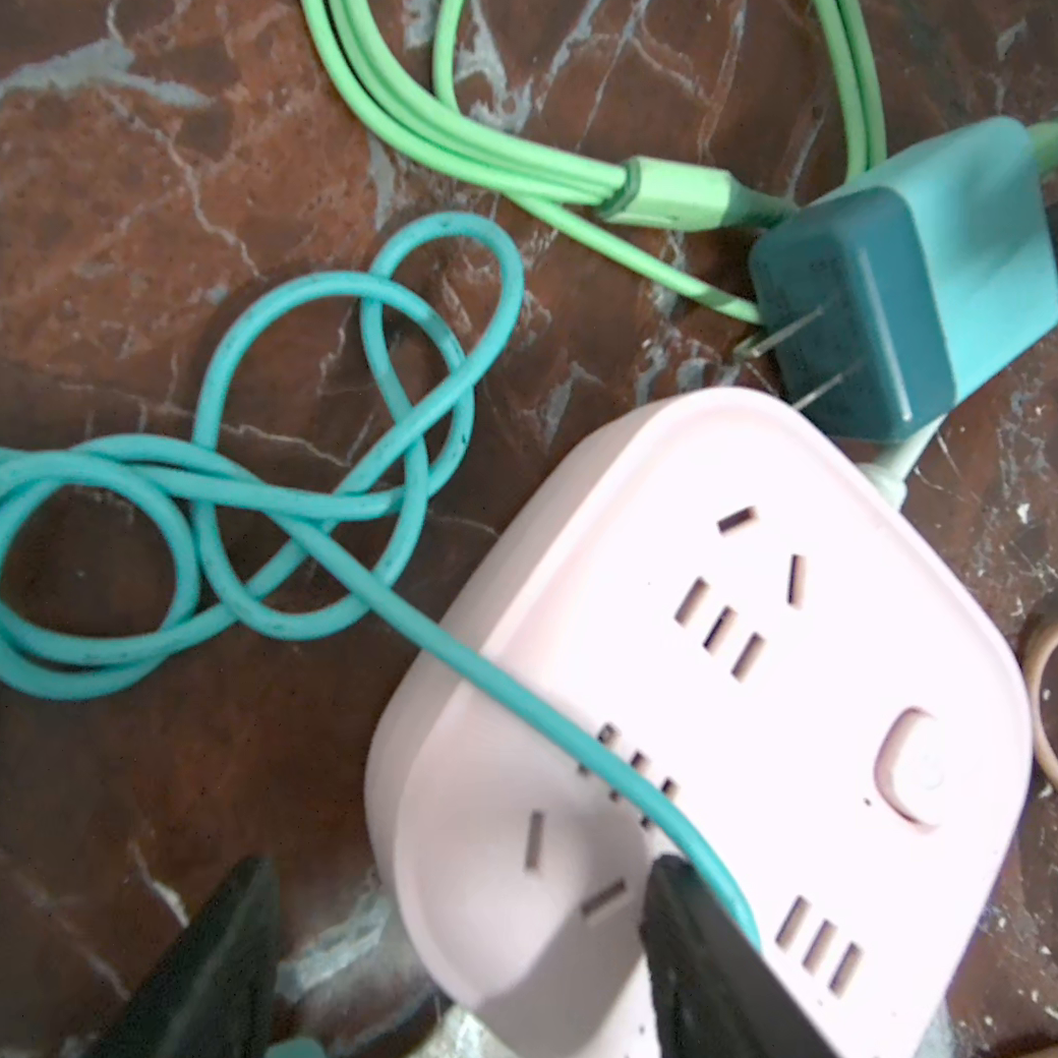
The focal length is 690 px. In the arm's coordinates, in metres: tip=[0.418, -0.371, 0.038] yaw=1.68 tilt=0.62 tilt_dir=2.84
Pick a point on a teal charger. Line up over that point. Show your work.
Teal charger: pixel (904, 278)
Where the gripper would land: (457, 902)
Offset right in the picture ≈ 0.078 m
Offset up in the picture ≈ 0.088 m
Picture right, in the arm's axes = (cos(yaw), sin(yaw)) = (cos(1.68), sin(1.68)) = (-0.109, 0.994)
Picture up, in the arm's axes = (-sin(yaw), cos(yaw)) = (-0.994, -0.109)
Move = offset right × picture right + offset up × picture up = 0.078 × (-0.109, 0.994) + 0.088 × (-0.994, -0.109) = (-0.096, 0.068) m
Target = tip + move = (0.418, -0.371) + (-0.096, 0.068) = (0.322, -0.303) m
Distance to move = √((-0.096)² + 0.068²) = 0.118 m
Already lined up (within 0.02 m)? 0.118 ≥ 0.02, so no
